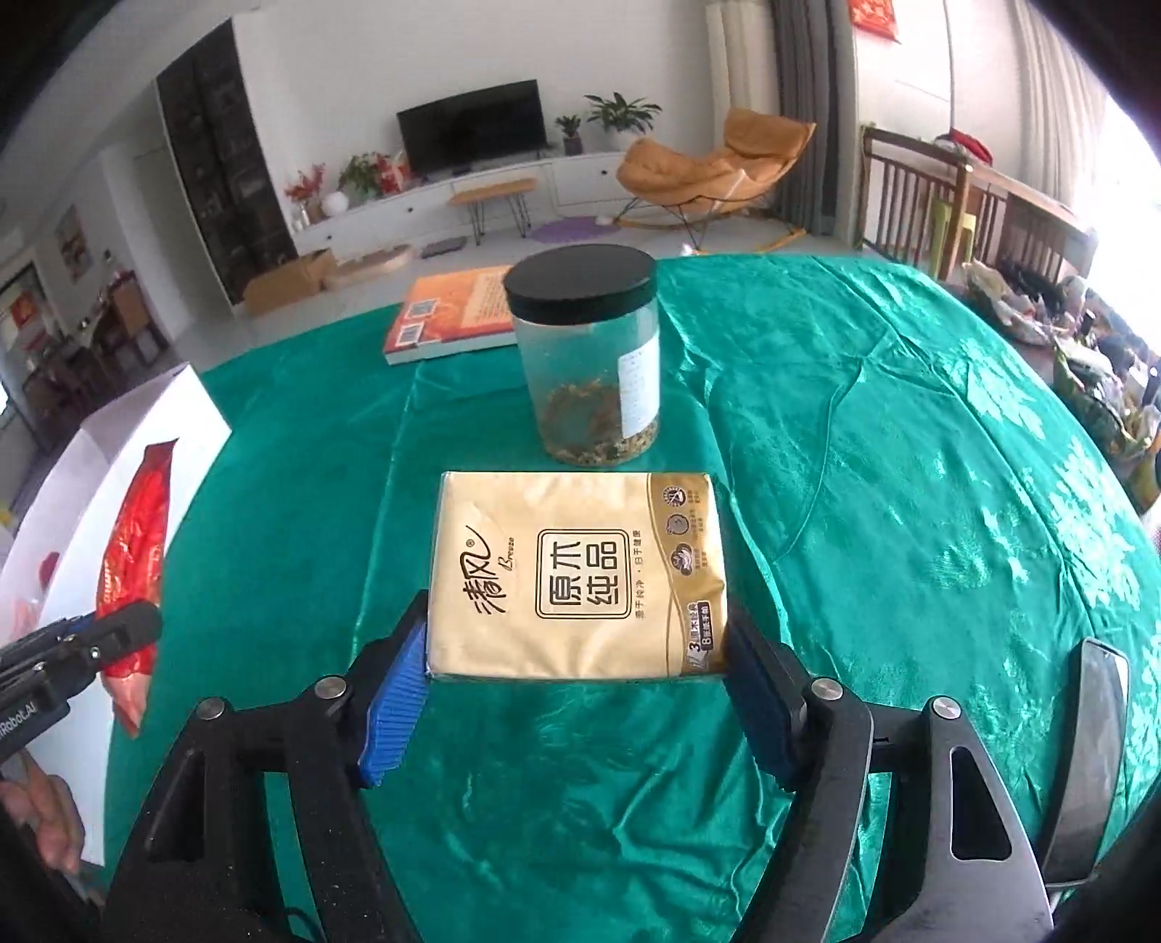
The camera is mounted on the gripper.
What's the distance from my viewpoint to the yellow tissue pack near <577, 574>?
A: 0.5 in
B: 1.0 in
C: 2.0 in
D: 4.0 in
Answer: D
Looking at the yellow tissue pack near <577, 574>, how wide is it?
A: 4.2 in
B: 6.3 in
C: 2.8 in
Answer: C
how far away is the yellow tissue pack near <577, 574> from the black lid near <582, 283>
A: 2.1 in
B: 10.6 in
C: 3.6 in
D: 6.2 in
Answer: D
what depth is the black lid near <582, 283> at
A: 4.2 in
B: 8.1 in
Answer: B
